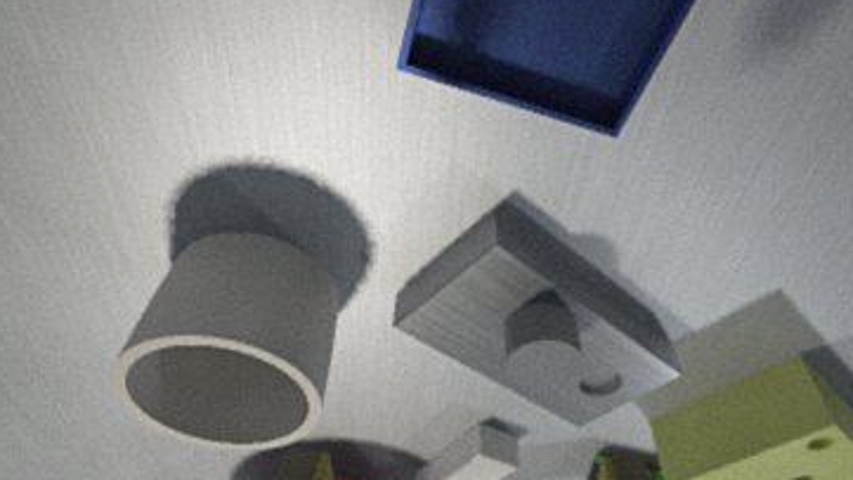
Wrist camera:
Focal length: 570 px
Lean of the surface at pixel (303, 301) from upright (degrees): 2
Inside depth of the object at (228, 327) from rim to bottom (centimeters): 4.0
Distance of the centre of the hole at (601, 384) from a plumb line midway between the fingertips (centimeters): 8.9
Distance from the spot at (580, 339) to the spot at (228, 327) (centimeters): 11.6
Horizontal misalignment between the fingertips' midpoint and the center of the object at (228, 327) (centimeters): 8.4
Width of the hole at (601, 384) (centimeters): 1.7
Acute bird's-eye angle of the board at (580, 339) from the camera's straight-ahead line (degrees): 54
